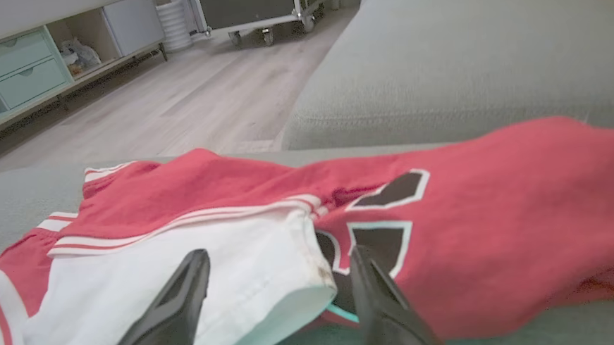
Please compute the straight-line distance between the surface at [330, 167] and the surface at [601, 279].
132 mm
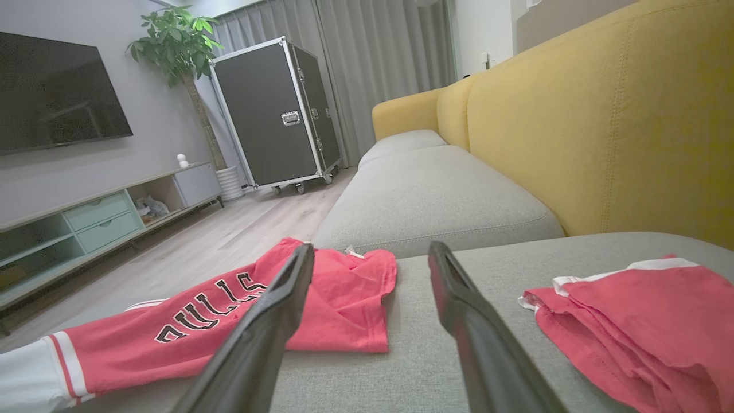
Please compute the straight-line distance between the surface at [170, 28] and the surface at [376, 191].
3105 mm
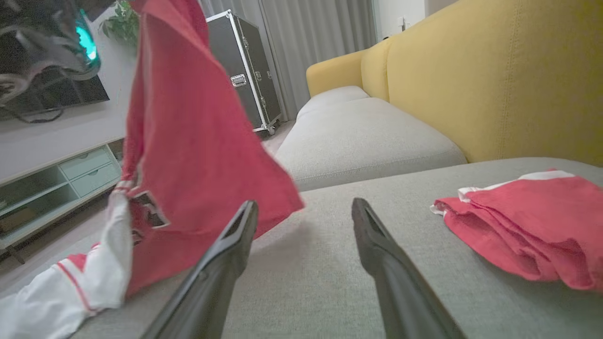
Please compute the straight-line distance between the surface at [211, 272] and the surface at [550, 43].
639 mm
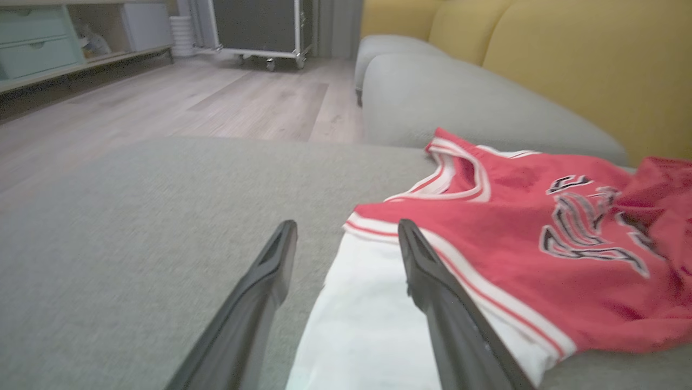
Please compute the straight-line distance between the surface at [523, 290] and the surface at [225, 127].
1423 mm
